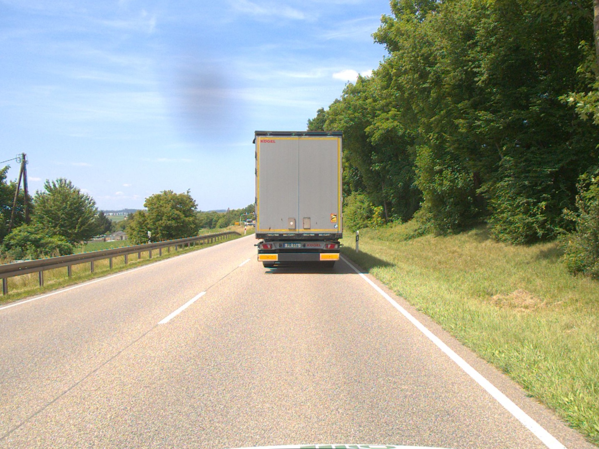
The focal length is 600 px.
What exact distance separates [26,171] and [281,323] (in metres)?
46.4

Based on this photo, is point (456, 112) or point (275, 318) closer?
point (275, 318)

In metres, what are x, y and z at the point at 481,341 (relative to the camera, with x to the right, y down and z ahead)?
(2.21, 1.35, 7.28)

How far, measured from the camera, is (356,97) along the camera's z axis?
5265 centimetres

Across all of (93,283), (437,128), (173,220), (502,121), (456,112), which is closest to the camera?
(93,283)

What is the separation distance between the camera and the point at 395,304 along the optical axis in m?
11.1

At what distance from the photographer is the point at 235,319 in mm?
9571

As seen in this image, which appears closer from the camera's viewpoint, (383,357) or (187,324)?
(383,357)

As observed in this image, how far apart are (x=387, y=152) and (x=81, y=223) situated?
31.5 metres

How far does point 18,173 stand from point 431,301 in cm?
4577

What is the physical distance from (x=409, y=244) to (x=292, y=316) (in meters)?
27.3

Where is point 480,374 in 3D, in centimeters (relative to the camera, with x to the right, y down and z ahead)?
(186, 147, 615)

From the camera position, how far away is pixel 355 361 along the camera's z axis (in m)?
6.58

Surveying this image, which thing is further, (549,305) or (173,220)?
(173,220)

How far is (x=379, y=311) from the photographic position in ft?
34.1

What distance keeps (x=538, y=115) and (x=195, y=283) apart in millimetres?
13722

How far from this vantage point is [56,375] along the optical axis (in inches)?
244

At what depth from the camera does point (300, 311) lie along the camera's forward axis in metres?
10.3

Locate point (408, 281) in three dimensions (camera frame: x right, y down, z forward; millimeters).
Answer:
(2534, 1260, 13971)

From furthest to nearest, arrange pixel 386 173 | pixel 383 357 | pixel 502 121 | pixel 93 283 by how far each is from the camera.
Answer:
1. pixel 386 173
2. pixel 502 121
3. pixel 93 283
4. pixel 383 357

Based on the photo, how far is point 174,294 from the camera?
13.0 metres

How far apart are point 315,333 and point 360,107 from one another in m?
44.3

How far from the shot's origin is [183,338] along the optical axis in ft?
26.0
